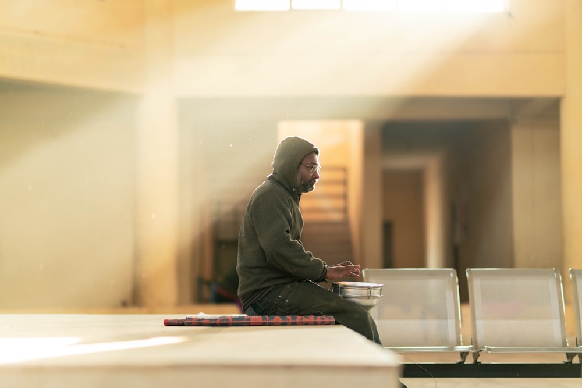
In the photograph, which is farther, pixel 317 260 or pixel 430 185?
pixel 430 185

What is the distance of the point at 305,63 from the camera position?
10781mm

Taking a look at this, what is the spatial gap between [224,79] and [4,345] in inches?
308

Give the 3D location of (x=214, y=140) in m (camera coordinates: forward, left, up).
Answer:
(14.05, 1.67, 1.17)

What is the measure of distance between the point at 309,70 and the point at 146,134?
9.64 ft

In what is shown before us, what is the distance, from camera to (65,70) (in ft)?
33.0

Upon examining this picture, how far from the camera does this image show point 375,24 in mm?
10922

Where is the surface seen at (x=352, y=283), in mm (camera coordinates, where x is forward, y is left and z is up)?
(4332, -416, -602)

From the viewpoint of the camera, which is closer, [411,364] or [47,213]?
[411,364]

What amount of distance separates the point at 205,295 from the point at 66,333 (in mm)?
9874

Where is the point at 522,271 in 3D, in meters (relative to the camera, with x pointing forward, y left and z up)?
(5.42, -1.95, -0.65)

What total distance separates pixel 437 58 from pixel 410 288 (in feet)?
21.2

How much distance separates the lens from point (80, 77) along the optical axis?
400 inches

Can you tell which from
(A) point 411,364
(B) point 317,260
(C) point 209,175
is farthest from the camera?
(C) point 209,175

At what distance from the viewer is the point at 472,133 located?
16094 mm

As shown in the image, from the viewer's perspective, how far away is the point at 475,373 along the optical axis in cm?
533

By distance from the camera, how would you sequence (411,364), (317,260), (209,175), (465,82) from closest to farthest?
(317,260) < (411,364) < (465,82) < (209,175)

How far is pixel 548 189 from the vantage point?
12.6 metres

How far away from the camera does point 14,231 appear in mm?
11234

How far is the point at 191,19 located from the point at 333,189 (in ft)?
25.7

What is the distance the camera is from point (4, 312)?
10539mm

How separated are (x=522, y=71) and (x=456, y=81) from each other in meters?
1.13

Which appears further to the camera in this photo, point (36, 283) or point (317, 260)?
point (36, 283)
